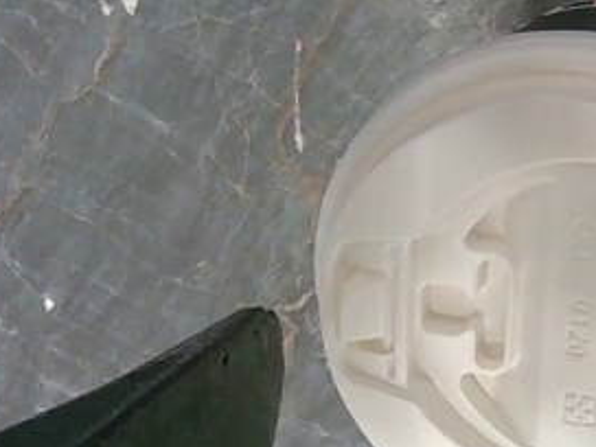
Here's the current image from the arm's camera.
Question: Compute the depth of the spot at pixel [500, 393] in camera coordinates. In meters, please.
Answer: 0.16m.

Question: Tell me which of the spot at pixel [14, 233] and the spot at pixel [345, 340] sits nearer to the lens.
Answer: The spot at pixel [345, 340].

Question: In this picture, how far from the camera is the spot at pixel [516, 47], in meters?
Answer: 0.14m.

